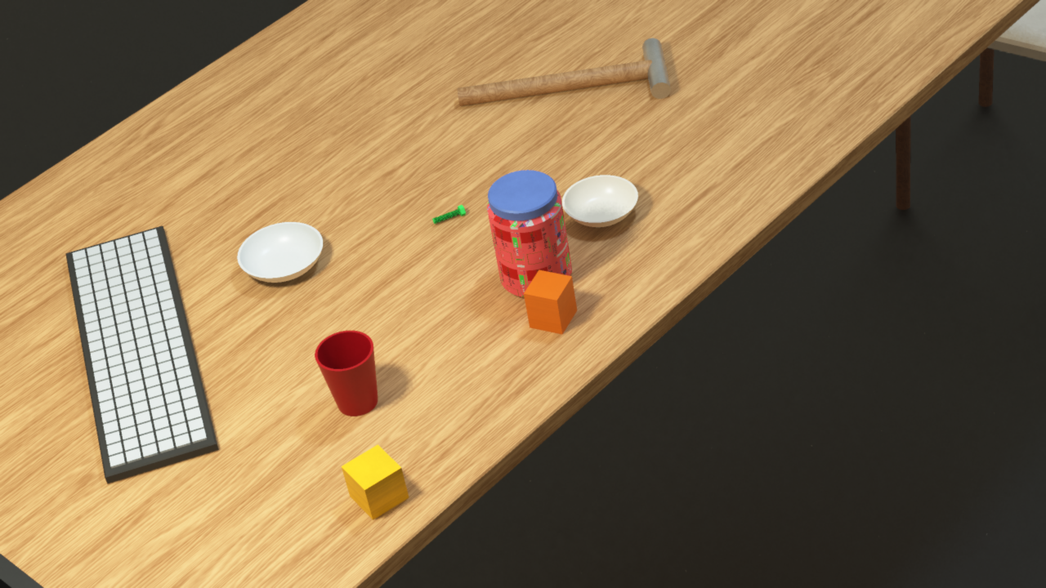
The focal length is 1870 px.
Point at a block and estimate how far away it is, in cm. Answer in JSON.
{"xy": [550, 301], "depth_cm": 217.6}
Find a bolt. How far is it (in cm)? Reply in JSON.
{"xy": [450, 214], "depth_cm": 239.2}
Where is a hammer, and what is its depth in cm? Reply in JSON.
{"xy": [578, 79], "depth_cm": 256.2}
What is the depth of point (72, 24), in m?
4.67
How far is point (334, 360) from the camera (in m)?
2.15
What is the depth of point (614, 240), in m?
2.32
